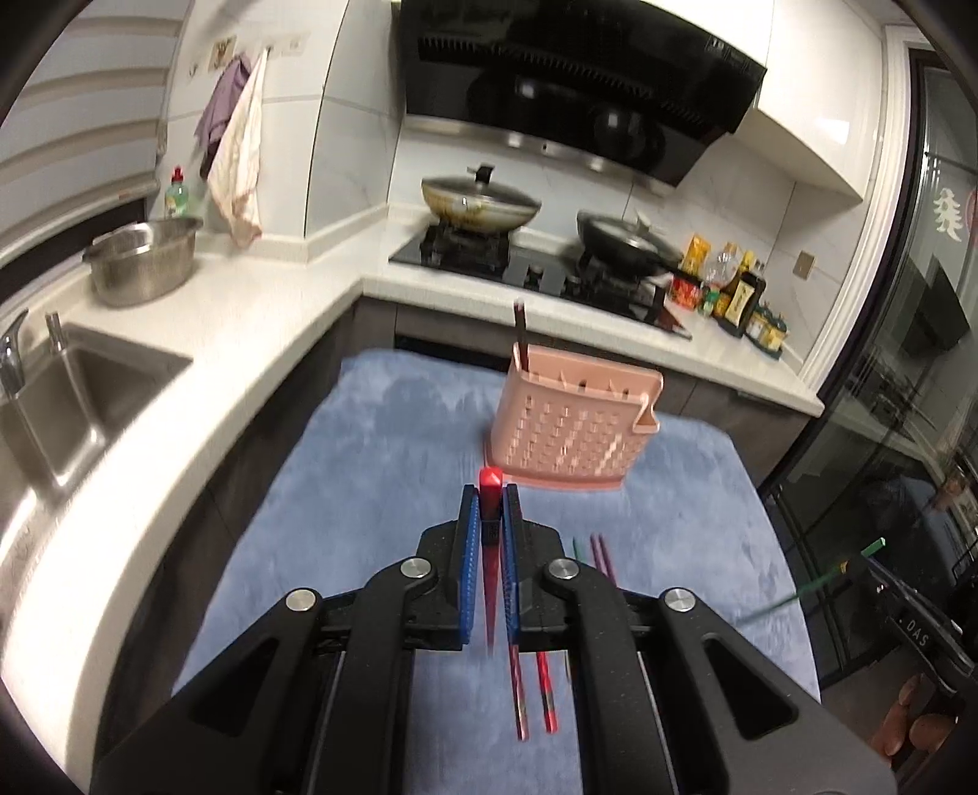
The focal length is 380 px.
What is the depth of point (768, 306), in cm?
105.2
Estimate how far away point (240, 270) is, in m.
0.603
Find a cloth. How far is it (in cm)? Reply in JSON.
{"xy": [382, 462], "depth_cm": 41.5}
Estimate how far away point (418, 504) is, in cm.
38.1
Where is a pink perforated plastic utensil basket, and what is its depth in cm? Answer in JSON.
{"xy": [575, 421], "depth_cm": 38.1}
